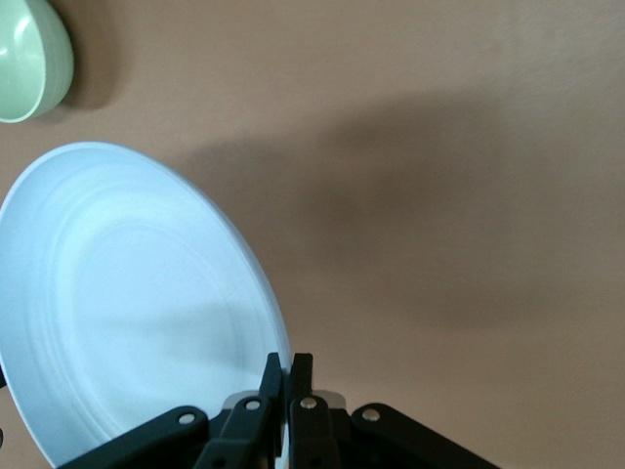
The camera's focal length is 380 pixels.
So is the point at (212, 406) further from the camera than 0.091 metres, would you say? Yes
Looking at this photo, what's the depth of the point at (429, 386)? Measure in m. Tell me briefly. About 0.373 metres from the camera.
Which one is less deep in the scene, the point at (29, 176) or the point at (49, 64)? Tell me briefly. Should be the point at (29, 176).
I want to know how far the point at (375, 283) is from the camera. Measure in m. Tell me briefly. Roughly 0.356 metres.
How far is the point at (182, 339) from me, looking through this camera? Measure in m. Tell me briefly. 0.205 metres, roughly.
what's the real distance the point at (49, 64) to the point at (212, 406)
Measure in m. Tell me briefly. Looks like 0.336 metres.
The point at (461, 408) — depth? Measure in m. Tell me briefly. About 0.369 metres from the camera.
